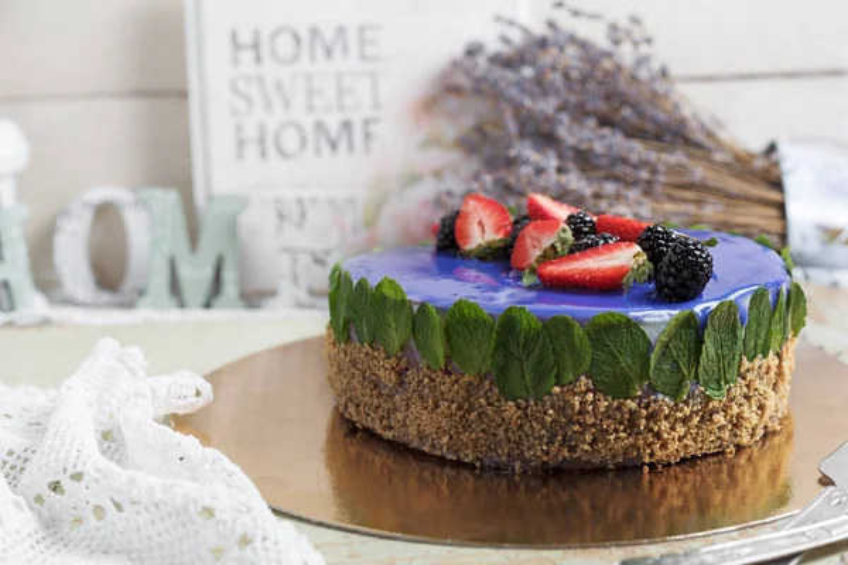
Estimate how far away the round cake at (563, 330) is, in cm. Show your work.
Edges: (328, 324), (805, 324)
True size: about 19.8 cm
Size in pixels = 805 - 328 = 477 px
Focal length: about 1950 px
Depth = focal length * true size / size in pixels = 1950 * 19.8 / 477 = 80.9 cm
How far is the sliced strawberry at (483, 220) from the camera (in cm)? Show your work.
Edges: (475, 193), (475, 253)
True size: about 2.8 cm
Size in pixels = 253 - 193 = 60 px
Depth = focal length * true size / size in pixels = 1950 * 2.8 / 60 = 91.0 cm
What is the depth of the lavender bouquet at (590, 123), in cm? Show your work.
Edges: (458, 138), (783, 186)
True size: about 19.0 cm
Size in pixels = sqrt((783 - 458)^2 + (186 - 138)^2) = 329 px
Depth = focal length * true size / size in pixels = 1950 * 19.0 / 329 = 112.6 cm
